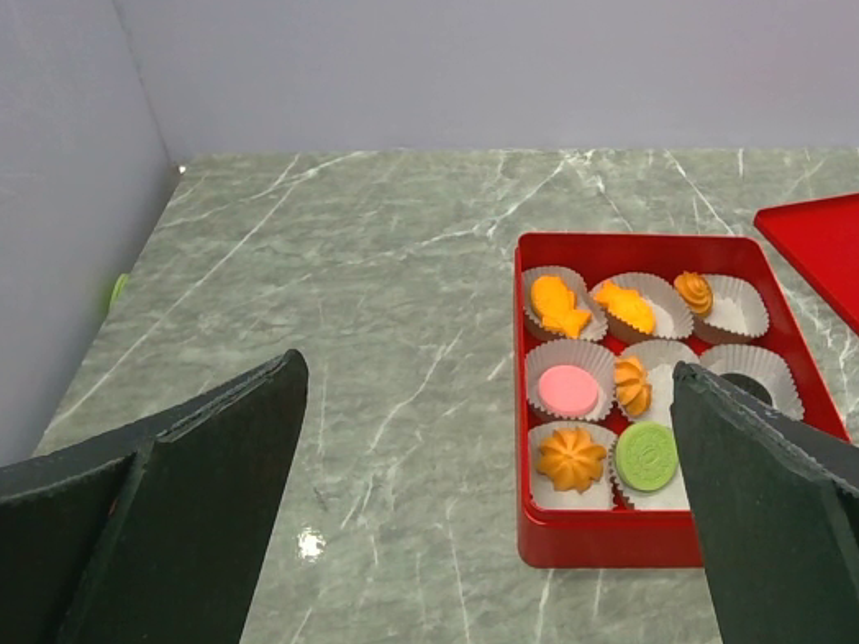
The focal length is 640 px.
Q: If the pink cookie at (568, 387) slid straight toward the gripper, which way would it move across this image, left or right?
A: left
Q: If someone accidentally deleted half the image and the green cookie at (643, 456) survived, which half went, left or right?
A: left
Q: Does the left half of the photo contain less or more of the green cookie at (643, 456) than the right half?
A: less
